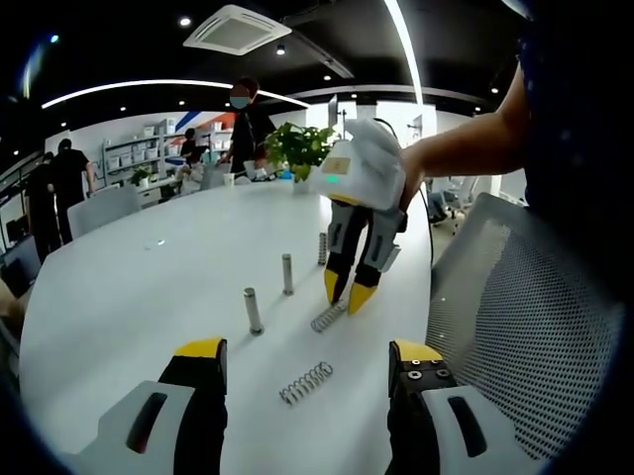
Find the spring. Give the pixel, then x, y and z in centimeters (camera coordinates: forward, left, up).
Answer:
[328, 317], at (24.4, -1.8, -8.7)

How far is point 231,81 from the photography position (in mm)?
3081

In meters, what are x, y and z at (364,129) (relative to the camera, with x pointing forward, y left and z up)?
(0.137, -0.038, 0.088)

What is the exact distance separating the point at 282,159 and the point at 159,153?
4111 millimetres

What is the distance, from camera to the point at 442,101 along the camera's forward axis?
3.062 m

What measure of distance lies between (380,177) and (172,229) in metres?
0.615

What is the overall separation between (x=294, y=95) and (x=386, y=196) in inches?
212.33

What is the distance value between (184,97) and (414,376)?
5.346 metres

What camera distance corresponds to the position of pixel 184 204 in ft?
2.730

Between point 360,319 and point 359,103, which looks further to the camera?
point 359,103

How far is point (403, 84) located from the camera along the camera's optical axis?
120.41 inches

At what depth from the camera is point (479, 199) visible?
26.2 centimetres

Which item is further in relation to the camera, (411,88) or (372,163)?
(411,88)

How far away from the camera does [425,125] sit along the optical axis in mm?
3454

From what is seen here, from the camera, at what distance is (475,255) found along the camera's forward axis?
0.240 metres

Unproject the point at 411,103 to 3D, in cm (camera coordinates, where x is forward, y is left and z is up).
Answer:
(340.4, -213.1, 309.7)

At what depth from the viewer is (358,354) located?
0.192 meters

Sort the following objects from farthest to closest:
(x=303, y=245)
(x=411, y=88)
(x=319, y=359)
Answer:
1. (x=411, y=88)
2. (x=303, y=245)
3. (x=319, y=359)
